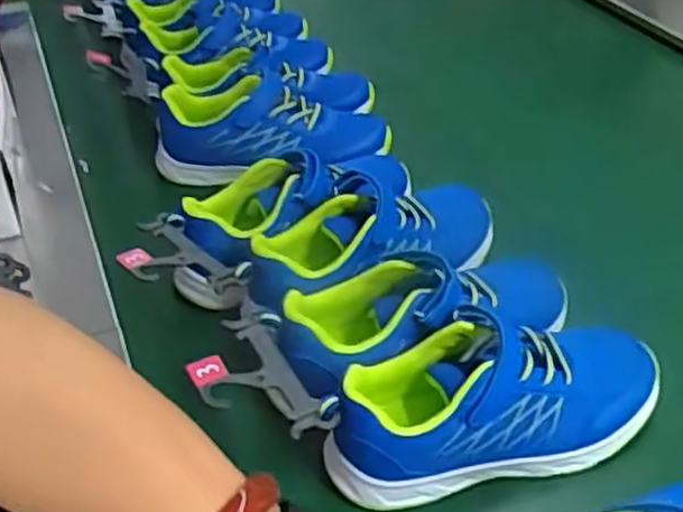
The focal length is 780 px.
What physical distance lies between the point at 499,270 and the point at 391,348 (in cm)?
12.9

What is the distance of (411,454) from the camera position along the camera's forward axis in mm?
494

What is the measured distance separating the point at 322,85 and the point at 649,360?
469 millimetres

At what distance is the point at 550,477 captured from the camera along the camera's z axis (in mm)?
535

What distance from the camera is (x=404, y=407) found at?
547 mm

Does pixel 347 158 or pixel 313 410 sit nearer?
pixel 313 410

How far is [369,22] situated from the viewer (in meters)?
1.311

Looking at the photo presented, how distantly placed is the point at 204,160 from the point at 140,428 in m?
0.520

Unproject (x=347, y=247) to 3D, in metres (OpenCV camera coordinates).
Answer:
(0.005, -0.007, 0.626)

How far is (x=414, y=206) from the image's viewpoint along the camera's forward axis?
0.671 metres

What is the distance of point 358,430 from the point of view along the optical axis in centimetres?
48.9

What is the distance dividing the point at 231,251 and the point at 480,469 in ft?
0.827

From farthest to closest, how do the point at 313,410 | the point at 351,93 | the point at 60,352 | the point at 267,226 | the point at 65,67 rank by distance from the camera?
the point at 65,67 → the point at 351,93 → the point at 267,226 → the point at 313,410 → the point at 60,352

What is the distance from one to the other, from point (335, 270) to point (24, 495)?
1.106 feet

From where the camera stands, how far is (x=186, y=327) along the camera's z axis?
26.49 inches

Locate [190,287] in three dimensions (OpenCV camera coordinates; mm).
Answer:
(-127, 26, 662)

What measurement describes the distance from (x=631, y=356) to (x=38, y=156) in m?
0.669

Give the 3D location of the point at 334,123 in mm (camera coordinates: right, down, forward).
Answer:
(-7, -139, 822)

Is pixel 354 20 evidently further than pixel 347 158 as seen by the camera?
Yes

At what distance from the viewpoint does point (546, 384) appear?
0.514 m

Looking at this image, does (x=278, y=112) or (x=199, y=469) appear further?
(x=278, y=112)

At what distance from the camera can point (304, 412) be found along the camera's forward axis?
0.488m

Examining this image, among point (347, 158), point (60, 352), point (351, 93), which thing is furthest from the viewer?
point (351, 93)
